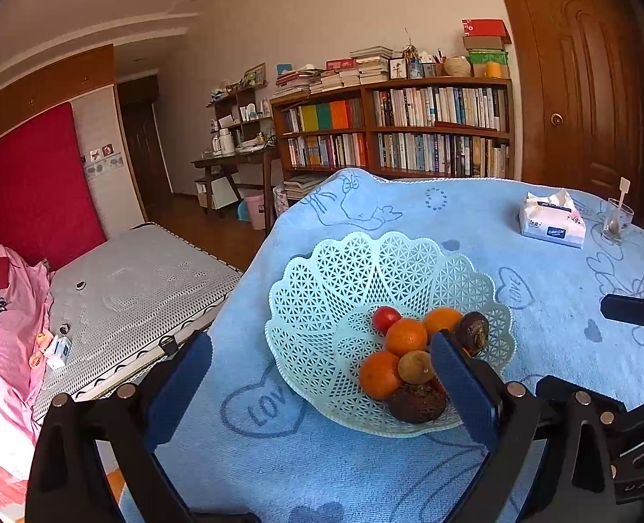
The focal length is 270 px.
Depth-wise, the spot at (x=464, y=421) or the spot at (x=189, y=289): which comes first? spot at (x=464, y=421)
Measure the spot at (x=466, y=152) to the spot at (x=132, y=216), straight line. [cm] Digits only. 350.7
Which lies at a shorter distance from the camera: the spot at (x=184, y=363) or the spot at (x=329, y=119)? spot at (x=184, y=363)
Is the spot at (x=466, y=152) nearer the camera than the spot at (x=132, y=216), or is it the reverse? spot at (x=466, y=152)
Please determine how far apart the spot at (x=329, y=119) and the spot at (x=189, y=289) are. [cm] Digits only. 137.8
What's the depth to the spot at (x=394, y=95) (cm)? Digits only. 127.7
